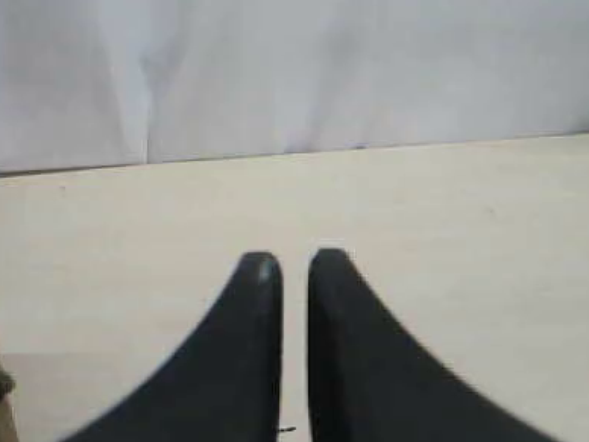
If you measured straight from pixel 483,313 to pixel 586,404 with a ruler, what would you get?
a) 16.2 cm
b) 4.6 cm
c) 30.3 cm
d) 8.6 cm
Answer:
d
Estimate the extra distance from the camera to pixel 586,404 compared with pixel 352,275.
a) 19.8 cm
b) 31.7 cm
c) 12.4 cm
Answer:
b
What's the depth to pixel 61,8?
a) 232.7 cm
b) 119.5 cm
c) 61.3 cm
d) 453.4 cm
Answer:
c
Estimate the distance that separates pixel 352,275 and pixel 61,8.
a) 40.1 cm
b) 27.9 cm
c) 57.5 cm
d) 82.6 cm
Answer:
c
